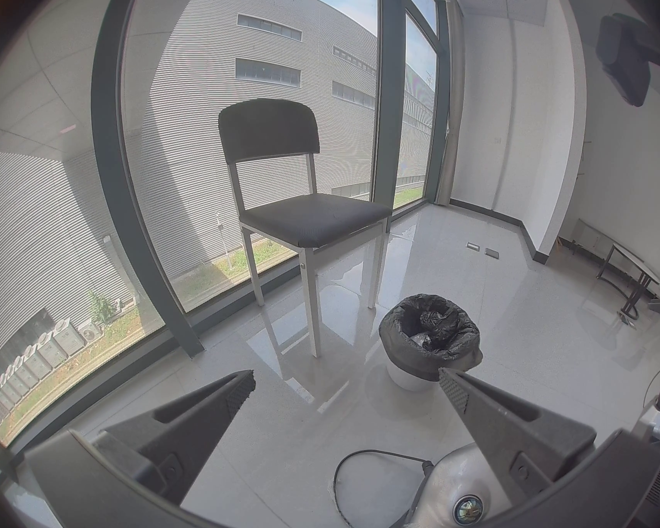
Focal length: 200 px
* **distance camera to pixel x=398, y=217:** 184.9 cm
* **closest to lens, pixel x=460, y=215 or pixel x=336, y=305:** Pixel x=336, y=305
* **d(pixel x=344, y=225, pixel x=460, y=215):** 234.4 cm
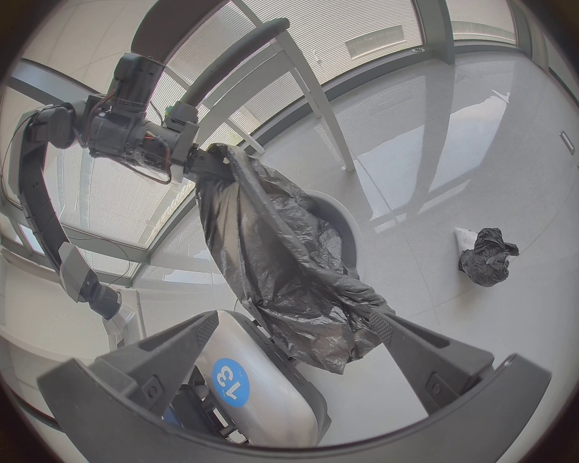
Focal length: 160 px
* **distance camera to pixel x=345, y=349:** 14.9 cm
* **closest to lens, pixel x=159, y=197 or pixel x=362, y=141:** Pixel x=362, y=141
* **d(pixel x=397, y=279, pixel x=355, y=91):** 81.1 cm
